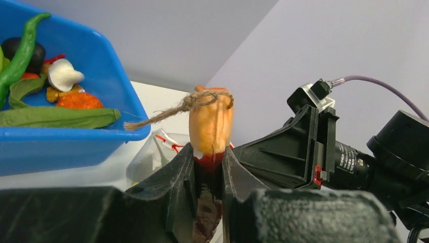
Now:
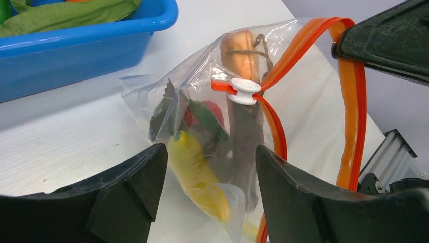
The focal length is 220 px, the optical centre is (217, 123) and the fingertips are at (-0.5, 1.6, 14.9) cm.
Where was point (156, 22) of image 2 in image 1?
[132, 134]
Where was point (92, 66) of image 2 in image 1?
[61, 159]
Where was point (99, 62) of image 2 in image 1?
[69, 157]
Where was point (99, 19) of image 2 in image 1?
[84, 123]
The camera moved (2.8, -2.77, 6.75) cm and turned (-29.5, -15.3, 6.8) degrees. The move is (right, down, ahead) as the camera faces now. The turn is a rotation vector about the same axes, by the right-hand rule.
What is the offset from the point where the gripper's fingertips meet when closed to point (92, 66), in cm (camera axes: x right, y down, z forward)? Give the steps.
Same point in image 1: (61, 159)
Lens distortion: small
Without the rotation = (61, 159) rotated by (29.5, 15.3, -6.8) degrees = (132, 58)
Shift in x = 132 − 92 = 40 px
Pixels from centre = 132 − 217 = -85 px
Depth = (focal length × move right − pixels from centre × move ahead) / shift = (220 × 2.8 − (-85) × 6.75) / 40 = (616 − (-573.75)) / 40 = 1189.75 / 40 = 29.7 cm
Right of the camera ≈ -17.0 cm
Down from the camera ≈ -7.9 cm
From the fingertips = (right, down, depth) − fingertips = (-17.0, -7.9, 29.7) − (-0.5, 1.6, 14.9) = (-16.5, -9.5, 14.8) cm
If I closed now, would that point be between the fingertips? no
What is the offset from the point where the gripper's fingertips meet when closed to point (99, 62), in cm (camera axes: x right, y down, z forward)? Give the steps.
Same point in image 1: (69, 157)
Lens distortion: small
Without the rotation = (69, 157) rotated by (29.5, 15.3, -6.8) degrees = (138, 56)
Shift in x = 138 − 99 = 39 px
Pixels from centre = 138 − 217 = -79 px
Depth = (focal length × move right − pixels from centre × move ahead) / shift = (220 × 2.8 − (-79) × 6.75) / 39 = (616 − (-533.25)) / 39 = 1149.25 / 39 = 29.5 cm
Right of the camera = (x − centre x) × depth / focal length = (99 − 217) × 29.5 / 220 = -15.8 cm
Down from the camera = (y − centre y) × depth / focal length = (62 − 123) × 29.5 / 220 = -8.2 cm
From the fingertips = (right, down, depth) − fingertips = (-15.8, -8.2, 29.5) − (-0.5, 1.6, 14.9) = (-15.3, -9.8, 14.6) cm
If I closed now, would that point be between the fingertips? no
